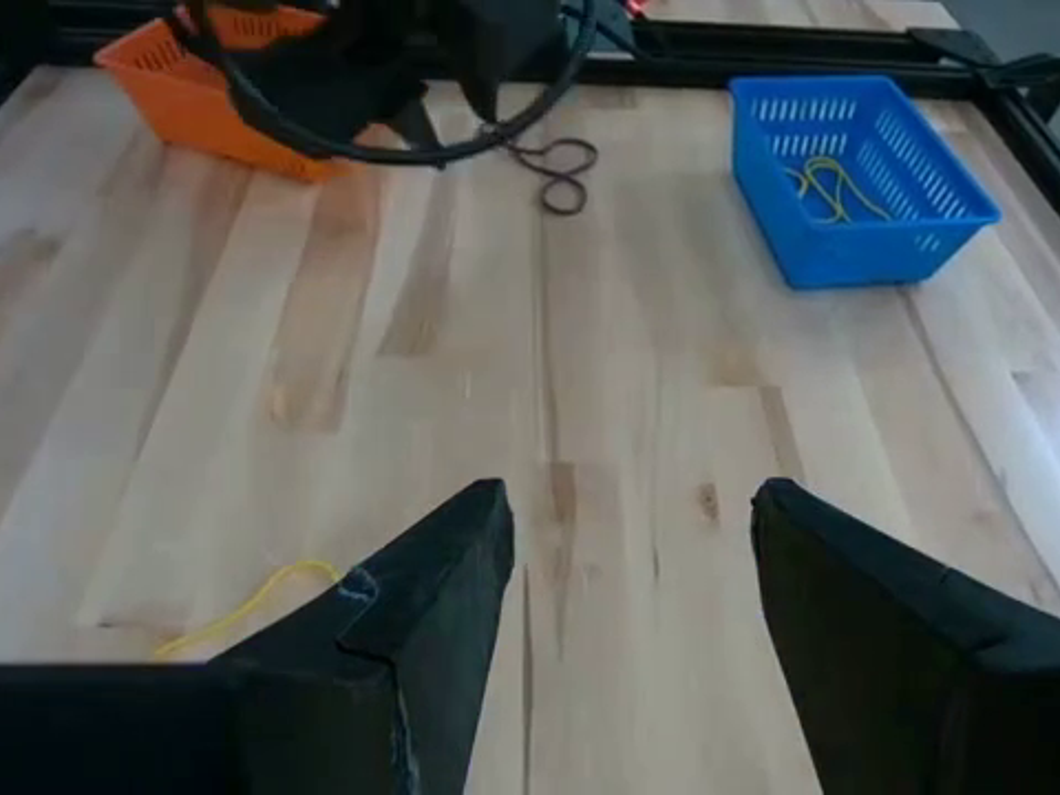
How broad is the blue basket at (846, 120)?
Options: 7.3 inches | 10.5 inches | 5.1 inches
5.1 inches
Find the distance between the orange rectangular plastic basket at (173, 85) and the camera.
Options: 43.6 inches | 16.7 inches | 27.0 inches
16.7 inches
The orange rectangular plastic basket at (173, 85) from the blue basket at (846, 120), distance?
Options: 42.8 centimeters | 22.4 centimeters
42.8 centimeters
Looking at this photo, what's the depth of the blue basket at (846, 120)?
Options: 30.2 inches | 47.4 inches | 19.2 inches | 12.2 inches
19.2 inches
